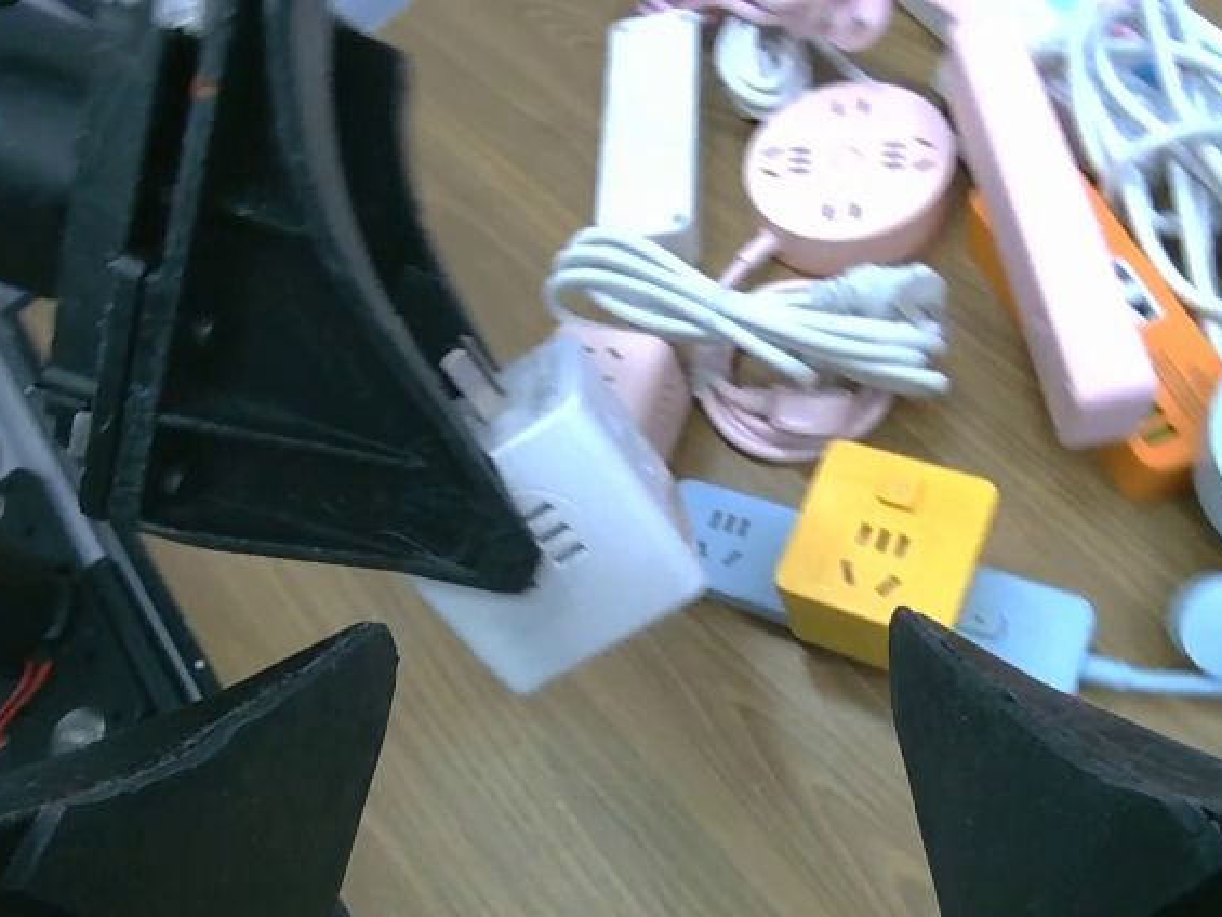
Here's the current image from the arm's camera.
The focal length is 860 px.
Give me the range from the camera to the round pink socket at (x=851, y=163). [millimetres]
Looks like 410 mm.

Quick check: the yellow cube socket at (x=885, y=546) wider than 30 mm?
yep

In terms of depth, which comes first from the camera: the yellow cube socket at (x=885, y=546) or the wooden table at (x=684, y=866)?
The yellow cube socket is nearer.

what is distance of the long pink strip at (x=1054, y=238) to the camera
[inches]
Estimated at 12.6 in.

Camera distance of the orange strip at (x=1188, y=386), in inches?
It's roughly 13.1 in from the lens.

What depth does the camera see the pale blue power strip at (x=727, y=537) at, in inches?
Roughly 14.1 in from the viewpoint.

